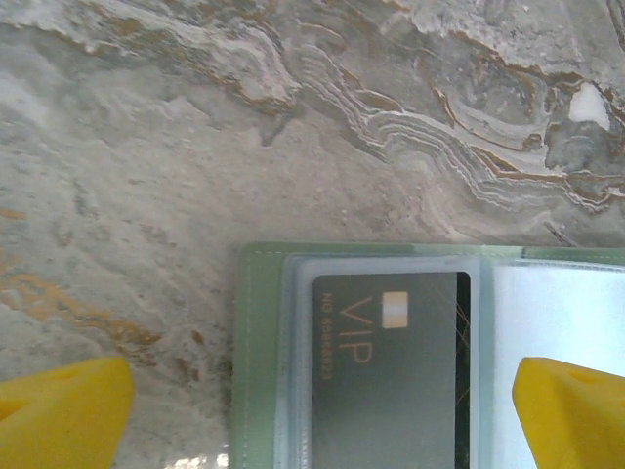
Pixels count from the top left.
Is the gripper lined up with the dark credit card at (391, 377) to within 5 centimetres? yep
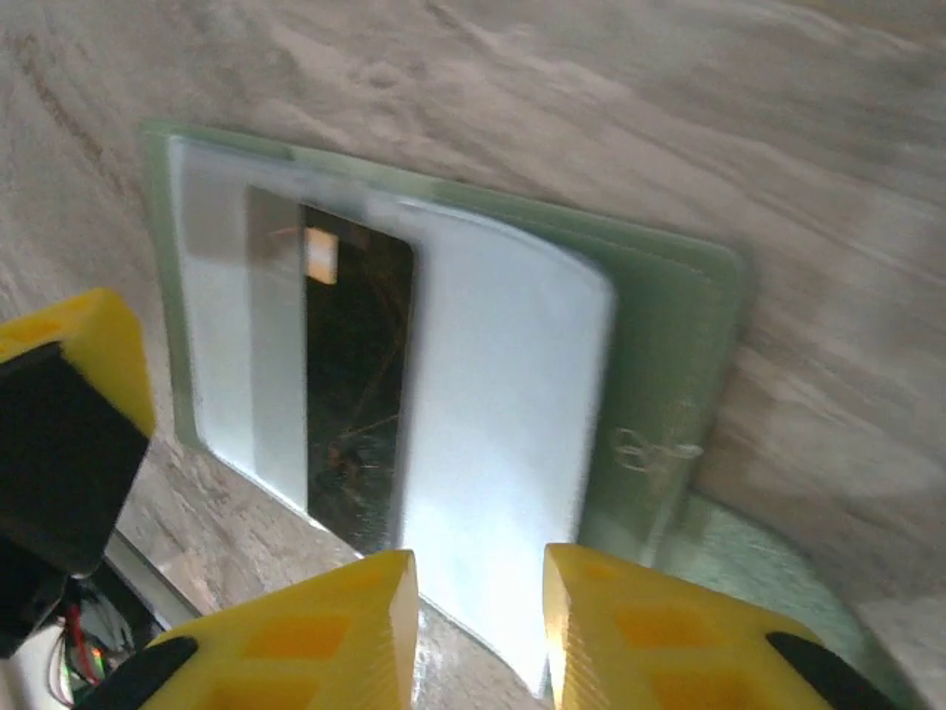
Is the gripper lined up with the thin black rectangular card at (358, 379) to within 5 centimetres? yep
